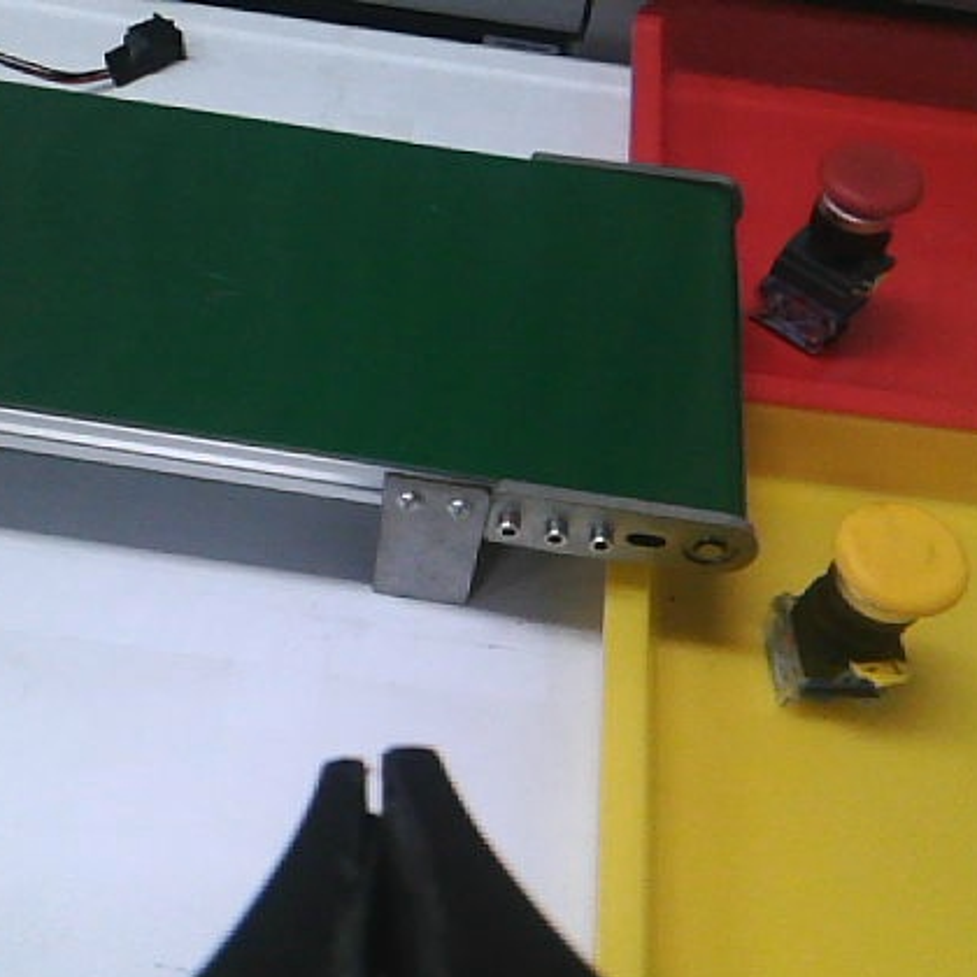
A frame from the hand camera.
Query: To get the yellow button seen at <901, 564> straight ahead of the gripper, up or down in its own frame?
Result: down
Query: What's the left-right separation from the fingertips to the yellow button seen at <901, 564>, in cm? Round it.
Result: 15 right
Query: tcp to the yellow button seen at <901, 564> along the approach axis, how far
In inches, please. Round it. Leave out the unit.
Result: 8
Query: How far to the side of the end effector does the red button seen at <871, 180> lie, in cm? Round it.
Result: 18 right
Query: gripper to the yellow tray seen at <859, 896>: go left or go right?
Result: right
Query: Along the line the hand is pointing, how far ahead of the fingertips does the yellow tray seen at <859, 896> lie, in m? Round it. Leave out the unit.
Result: 0.19
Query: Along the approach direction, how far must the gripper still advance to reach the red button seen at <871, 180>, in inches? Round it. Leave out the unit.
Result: 13
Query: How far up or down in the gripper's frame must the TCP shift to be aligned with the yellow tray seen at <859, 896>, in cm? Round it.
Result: 16 down
